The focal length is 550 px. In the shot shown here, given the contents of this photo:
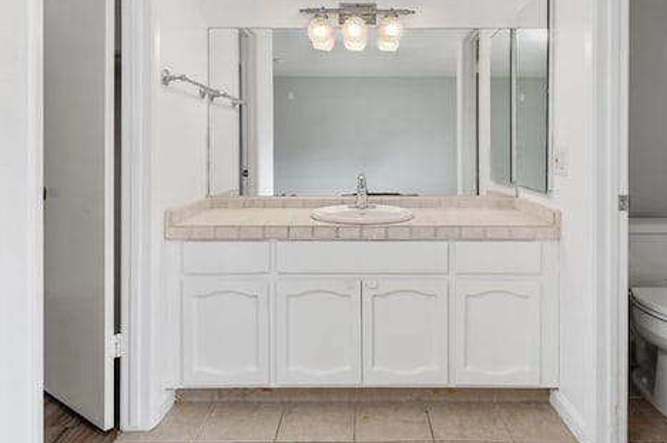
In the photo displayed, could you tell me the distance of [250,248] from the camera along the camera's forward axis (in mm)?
2336

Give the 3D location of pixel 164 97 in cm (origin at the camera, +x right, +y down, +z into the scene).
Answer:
(-68, -51, 226)

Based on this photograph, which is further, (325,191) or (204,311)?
(325,191)

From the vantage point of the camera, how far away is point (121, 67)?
213 centimetres

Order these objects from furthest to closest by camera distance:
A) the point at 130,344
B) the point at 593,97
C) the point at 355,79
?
the point at 355,79 > the point at 130,344 > the point at 593,97

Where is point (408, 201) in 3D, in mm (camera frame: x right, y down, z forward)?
(403, -108, 2893)

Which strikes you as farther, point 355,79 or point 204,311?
point 355,79

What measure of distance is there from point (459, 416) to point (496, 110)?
153 cm

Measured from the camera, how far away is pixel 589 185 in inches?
74.7

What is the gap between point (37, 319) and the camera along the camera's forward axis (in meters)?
1.46

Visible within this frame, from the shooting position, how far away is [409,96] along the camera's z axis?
2.83 m

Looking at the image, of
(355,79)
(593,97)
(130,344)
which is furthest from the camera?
(355,79)

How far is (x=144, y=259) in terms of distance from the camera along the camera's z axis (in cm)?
220

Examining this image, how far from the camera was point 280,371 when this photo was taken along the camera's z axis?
2352 mm

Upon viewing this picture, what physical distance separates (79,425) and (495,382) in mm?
1701

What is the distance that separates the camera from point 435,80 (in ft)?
9.26

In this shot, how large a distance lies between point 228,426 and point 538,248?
147 centimetres

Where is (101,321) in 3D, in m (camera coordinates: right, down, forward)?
(-0.87, 0.37, 2.17)

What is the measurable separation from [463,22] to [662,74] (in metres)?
1.03

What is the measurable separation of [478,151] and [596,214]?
1.05 metres

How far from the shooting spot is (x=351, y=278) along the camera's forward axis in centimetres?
231

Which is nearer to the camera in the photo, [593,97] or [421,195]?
[593,97]

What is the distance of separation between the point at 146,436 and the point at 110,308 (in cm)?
52
